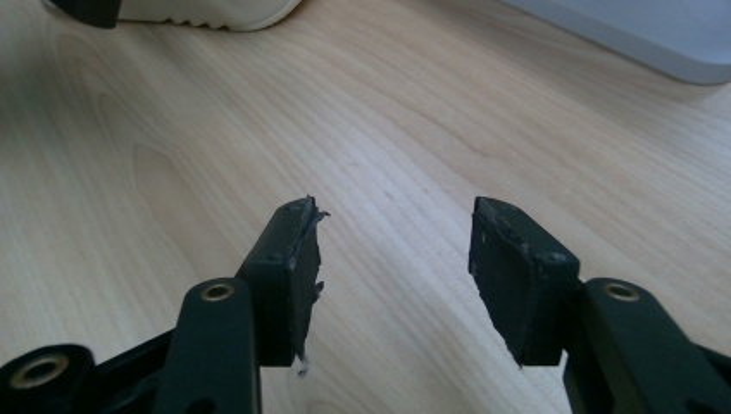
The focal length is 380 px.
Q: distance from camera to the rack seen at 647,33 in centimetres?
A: 18.2
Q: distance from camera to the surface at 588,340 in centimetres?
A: 6.5
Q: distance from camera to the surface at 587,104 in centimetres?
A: 18.4
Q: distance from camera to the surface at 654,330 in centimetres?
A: 5.9
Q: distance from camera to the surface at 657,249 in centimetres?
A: 14.9
